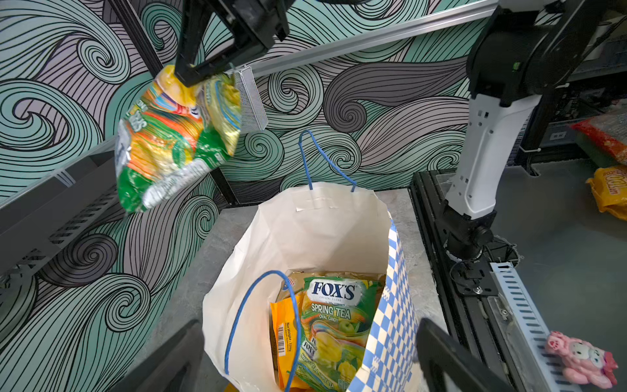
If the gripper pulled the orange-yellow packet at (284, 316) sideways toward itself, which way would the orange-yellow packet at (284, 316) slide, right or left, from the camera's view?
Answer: right
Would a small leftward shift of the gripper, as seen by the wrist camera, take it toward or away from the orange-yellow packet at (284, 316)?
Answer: toward
